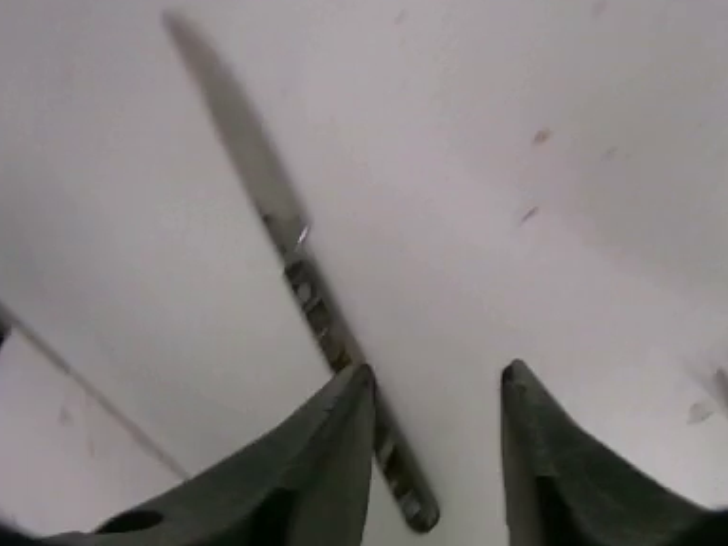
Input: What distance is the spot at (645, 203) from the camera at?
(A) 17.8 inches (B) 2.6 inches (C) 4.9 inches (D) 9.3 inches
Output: D
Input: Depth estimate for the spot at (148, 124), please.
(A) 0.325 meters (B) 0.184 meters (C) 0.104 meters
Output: A
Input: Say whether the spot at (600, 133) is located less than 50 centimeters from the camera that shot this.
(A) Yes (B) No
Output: A
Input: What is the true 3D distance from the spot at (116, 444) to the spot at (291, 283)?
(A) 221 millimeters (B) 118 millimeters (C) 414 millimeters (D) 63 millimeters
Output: B
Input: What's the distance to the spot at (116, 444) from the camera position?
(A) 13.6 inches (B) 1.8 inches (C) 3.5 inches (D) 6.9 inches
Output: A
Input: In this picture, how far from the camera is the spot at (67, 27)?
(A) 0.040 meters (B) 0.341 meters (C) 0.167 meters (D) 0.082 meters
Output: B
